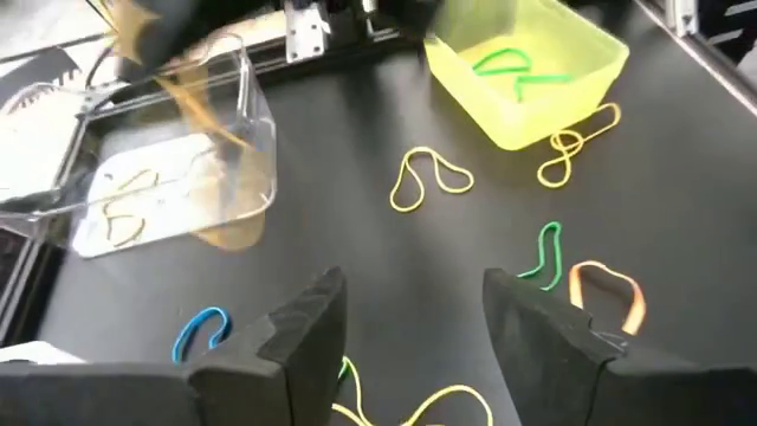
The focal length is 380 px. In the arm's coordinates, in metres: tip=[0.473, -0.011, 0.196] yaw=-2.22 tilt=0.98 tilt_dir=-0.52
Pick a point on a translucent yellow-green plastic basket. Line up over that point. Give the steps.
Translucent yellow-green plastic basket: pixel (537, 27)
Going straight down, the gripper lands at: (448, 404)
Gap right in the picture: about 0.135 m
Gap up in the picture: about 0.366 m
Picture right, in the arm's axes = (cos(yaw), sin(yaw)) = (cos(-2.22), sin(-2.22)) = (-0.605, -0.797)
Picture up, in the arm's axes = (-sin(yaw), cos(yaw)) = (0.797, -0.605)
Move = gap right * picture right + gap up * picture up = 0.135 * (-0.605, -0.797) + 0.366 * (0.797, -0.605) = (0.210, -0.329) m
Target = tip + move = (0.473, -0.011) + (0.210, -0.329) = (0.683, -0.340) m
Length of the move = sqrt(0.210^2 + (-0.329)^2) = 0.390 m
Lined up before moving (within 0.02 m)? 0.390 >= 0.02, so no
